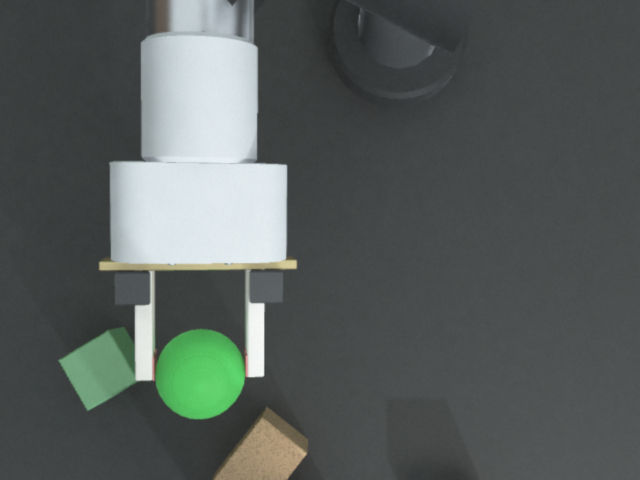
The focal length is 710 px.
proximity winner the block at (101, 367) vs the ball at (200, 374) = The ball
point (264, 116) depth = 59.5 cm
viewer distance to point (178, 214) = 42.0 cm
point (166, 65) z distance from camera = 40.7 cm
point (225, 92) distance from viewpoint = 41.1 cm
